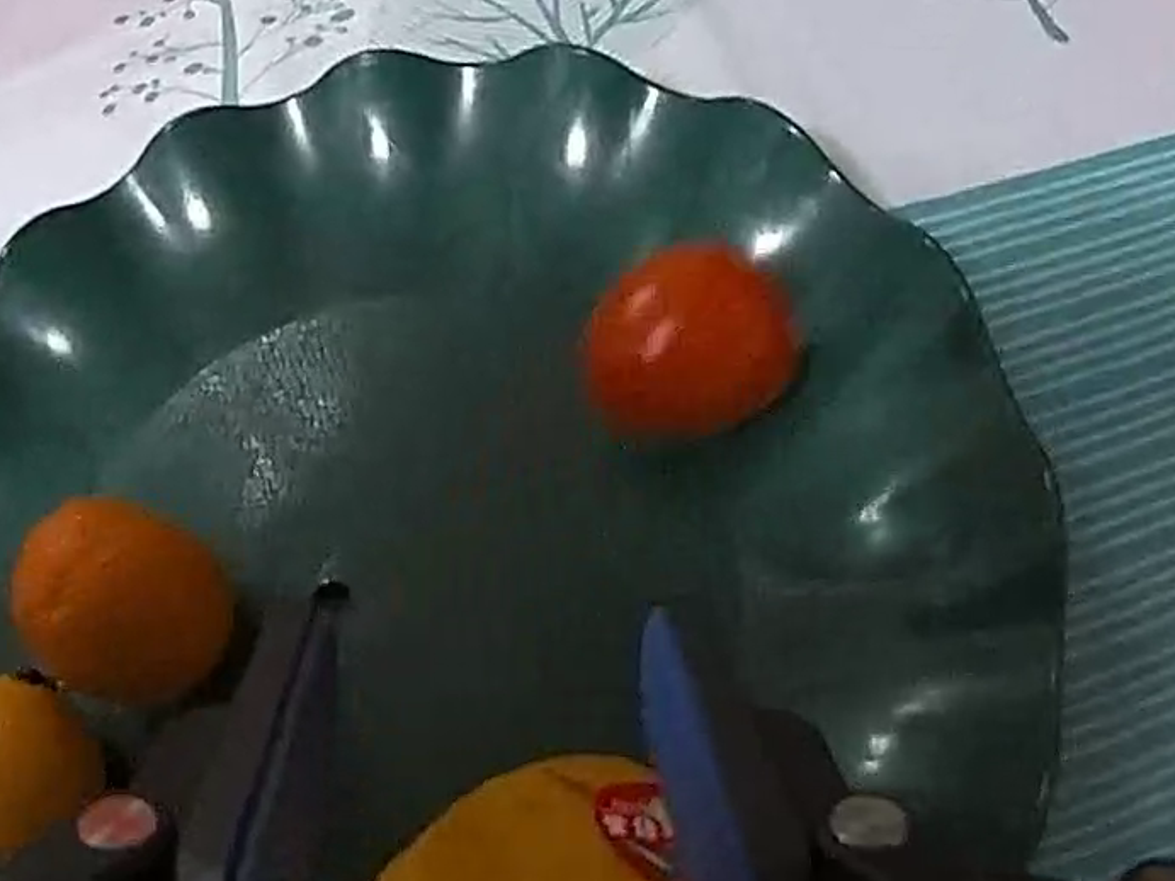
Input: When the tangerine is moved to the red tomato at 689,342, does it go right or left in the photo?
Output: Right.
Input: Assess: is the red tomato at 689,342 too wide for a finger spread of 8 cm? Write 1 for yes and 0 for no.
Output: 0
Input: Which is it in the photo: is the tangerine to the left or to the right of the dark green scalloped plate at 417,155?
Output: Left.
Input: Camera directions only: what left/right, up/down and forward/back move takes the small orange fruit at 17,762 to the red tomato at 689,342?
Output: 11.5 cm right, 7.3 cm up and 0.8 cm forward.
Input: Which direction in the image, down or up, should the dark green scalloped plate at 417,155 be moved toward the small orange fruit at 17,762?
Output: Down.
